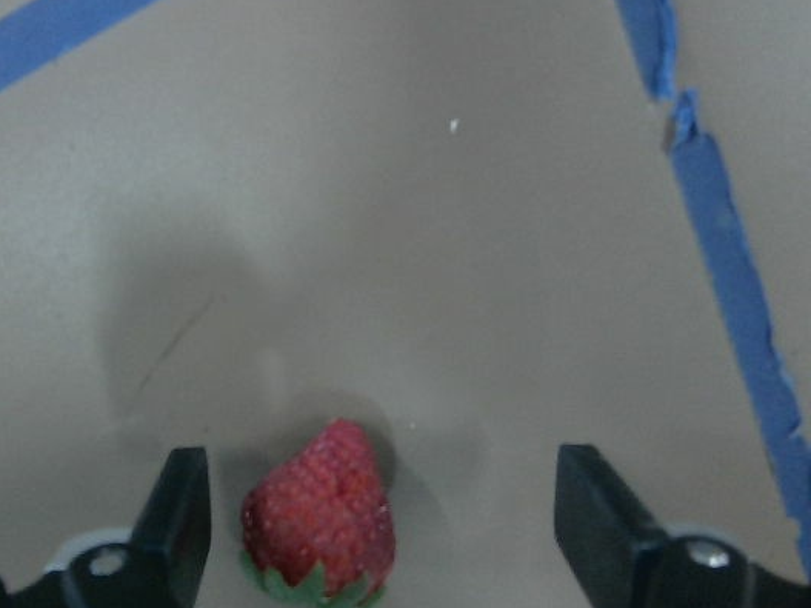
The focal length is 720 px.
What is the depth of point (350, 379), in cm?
15.2
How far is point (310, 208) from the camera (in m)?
0.14
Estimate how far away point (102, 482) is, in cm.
15.5
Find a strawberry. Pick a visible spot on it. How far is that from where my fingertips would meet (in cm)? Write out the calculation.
Where the fingertips would meet: pixel (383, 475), depth ~ 15.9 cm
Strawberry: pixel (316, 517), depth ~ 13.8 cm
Forward = object depth - fingertip depth = 13.8 - 15.9 = -2.1 cm
Right of the fingertips ~ -1.4 cm
Down from the fingertips ~ 0.3 cm
Distance = sqrt(forward**2 + right**2 + down**2) = sqrt((-2.1)**2 + (-1.4)**2 + 0.3**2) = 2.5 cm
